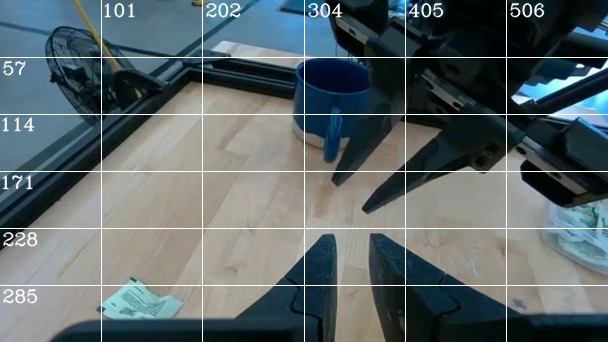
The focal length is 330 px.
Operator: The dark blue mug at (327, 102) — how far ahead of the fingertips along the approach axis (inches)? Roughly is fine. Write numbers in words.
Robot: twelve inches
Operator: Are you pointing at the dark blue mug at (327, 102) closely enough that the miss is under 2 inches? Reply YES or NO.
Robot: YES
